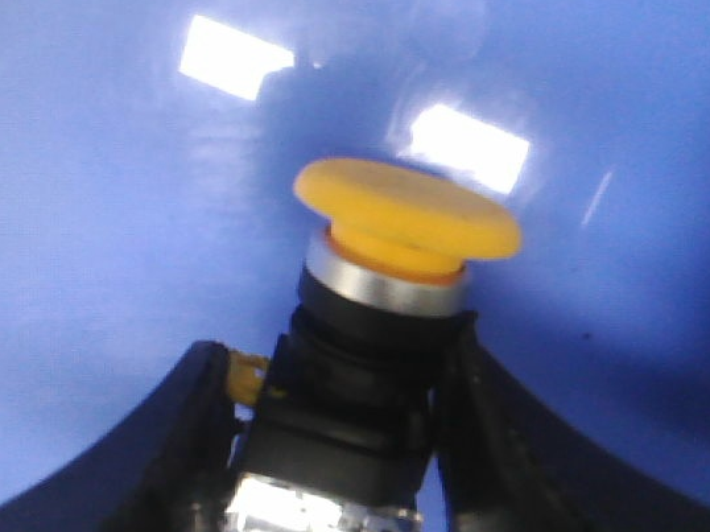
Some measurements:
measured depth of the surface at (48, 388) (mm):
157
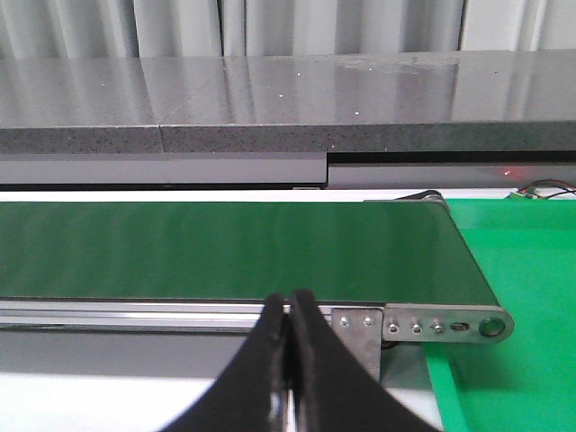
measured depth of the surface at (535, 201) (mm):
491
